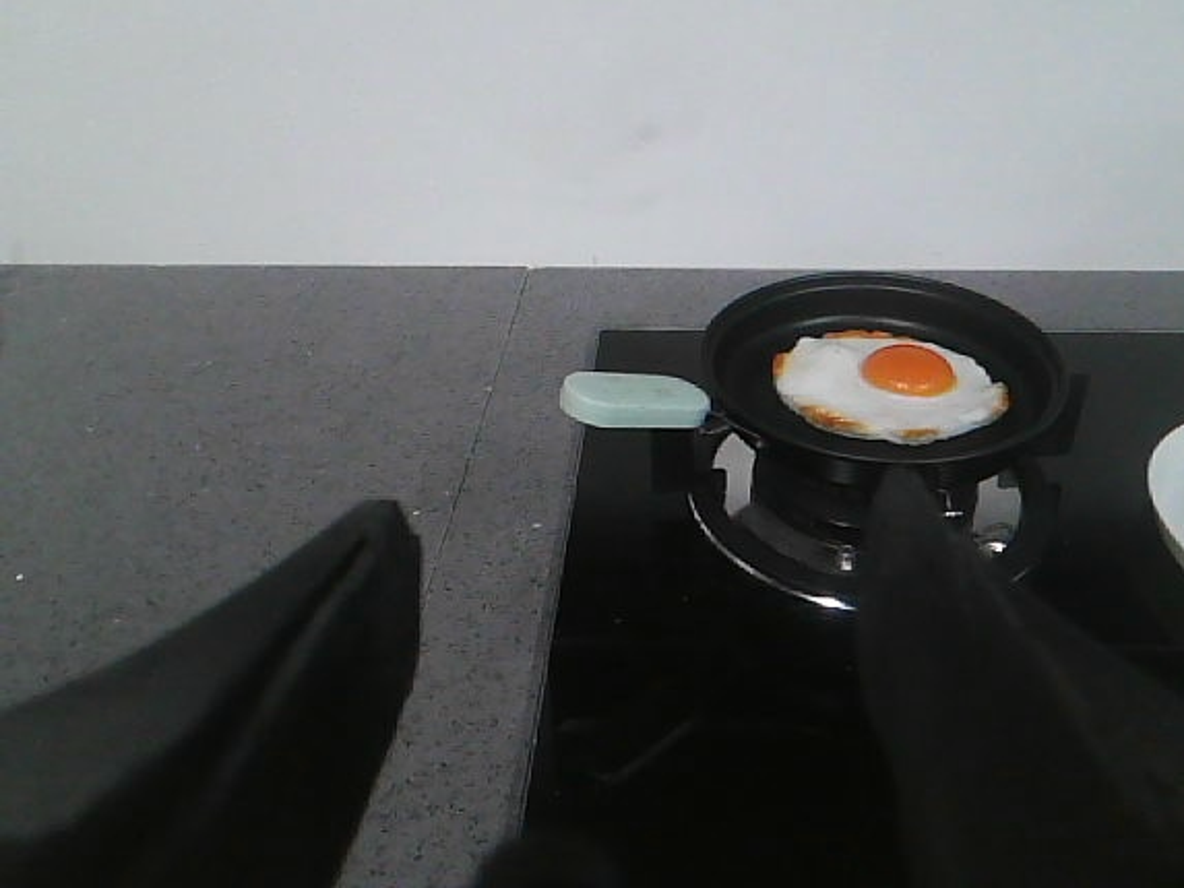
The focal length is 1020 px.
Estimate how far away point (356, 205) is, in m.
0.740
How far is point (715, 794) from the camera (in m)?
0.374
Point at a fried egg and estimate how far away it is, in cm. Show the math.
Location: (860, 383)
Endpoints: (774, 372), (1010, 402)
Size in pixels = √((1010 - 774)² + (402 - 372)²) = 238 px
Actual size ≈ 10.8 cm
Depth = focal length · actual size / size in pixels = 1020 · 10.8 / 238 = 46.3 cm
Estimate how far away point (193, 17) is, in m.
0.671
